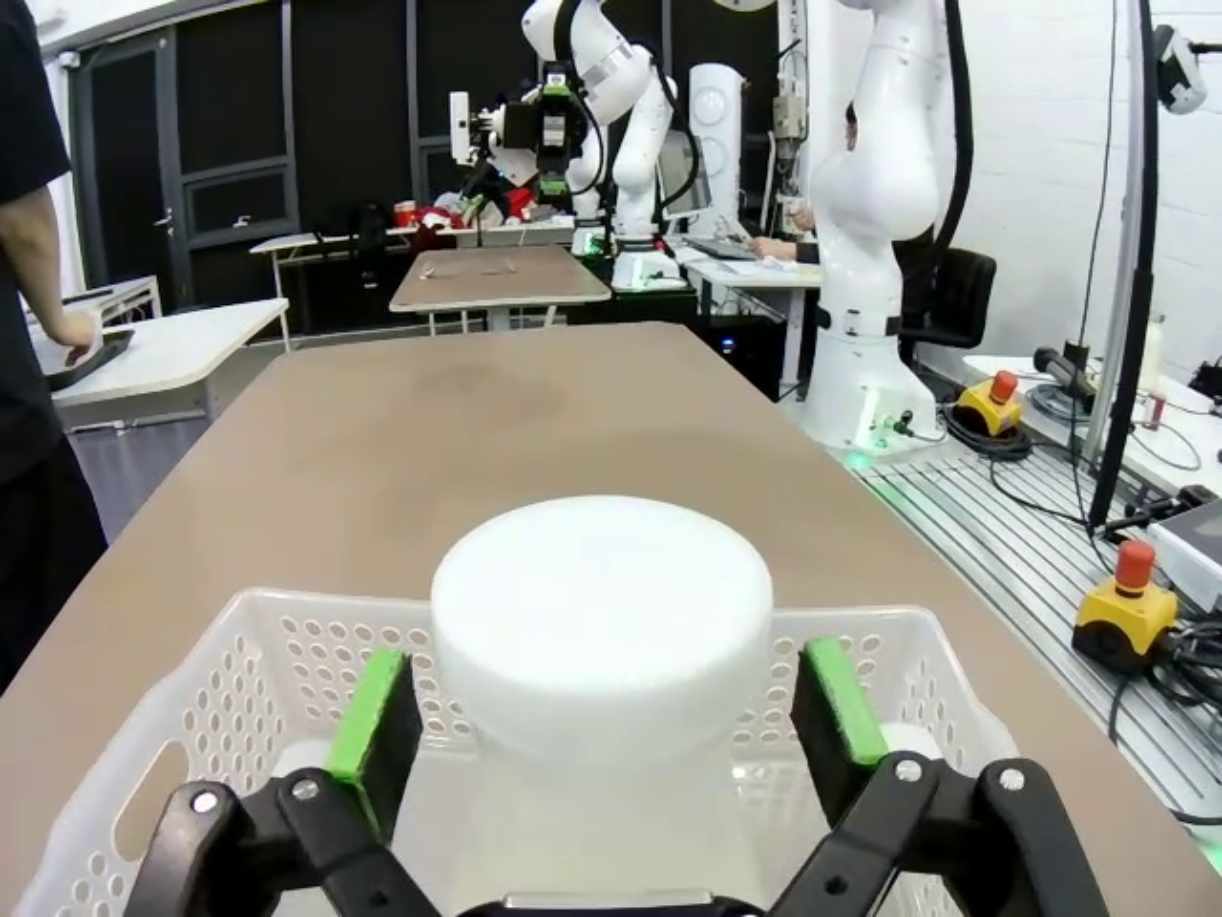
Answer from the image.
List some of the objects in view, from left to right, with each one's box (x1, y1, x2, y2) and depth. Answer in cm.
white plastic basket: [17, 590, 1016, 917]; 28.2 cm
black office chair: [899, 248, 997, 365]; 236.0 cm

